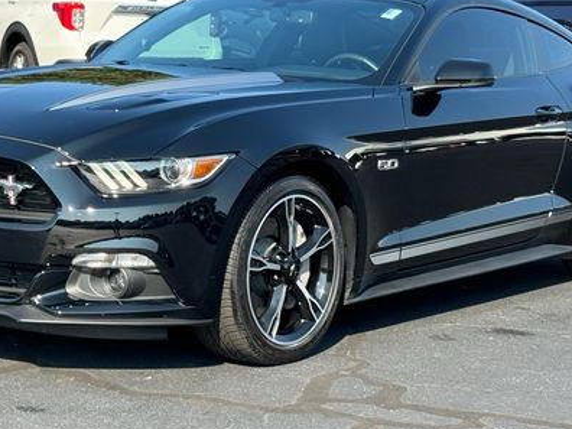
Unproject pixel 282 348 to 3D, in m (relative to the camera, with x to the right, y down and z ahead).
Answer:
(-0.01, 0.52, 6.10)

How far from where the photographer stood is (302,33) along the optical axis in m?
7.10

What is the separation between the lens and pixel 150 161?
5659 mm

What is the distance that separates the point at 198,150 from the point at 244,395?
0.90 m

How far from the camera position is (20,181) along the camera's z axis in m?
5.63

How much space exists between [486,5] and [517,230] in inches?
43.7

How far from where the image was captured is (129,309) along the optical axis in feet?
18.5

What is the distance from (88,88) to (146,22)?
1663 millimetres

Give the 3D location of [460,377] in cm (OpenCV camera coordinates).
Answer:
(67, 63, 611)

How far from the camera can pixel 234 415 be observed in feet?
17.7

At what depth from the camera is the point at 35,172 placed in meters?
5.57

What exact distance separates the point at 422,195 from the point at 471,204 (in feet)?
1.36

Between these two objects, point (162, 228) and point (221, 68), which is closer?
point (162, 228)

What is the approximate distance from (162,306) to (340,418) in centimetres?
78

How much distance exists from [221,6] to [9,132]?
2042 millimetres

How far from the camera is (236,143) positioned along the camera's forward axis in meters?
5.85

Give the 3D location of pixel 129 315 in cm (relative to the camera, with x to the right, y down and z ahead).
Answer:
(-57, 37, 566)

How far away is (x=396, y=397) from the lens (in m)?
5.74

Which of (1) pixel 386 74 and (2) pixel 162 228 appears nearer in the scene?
(2) pixel 162 228

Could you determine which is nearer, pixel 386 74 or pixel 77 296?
pixel 77 296

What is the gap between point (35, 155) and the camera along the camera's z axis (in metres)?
5.60
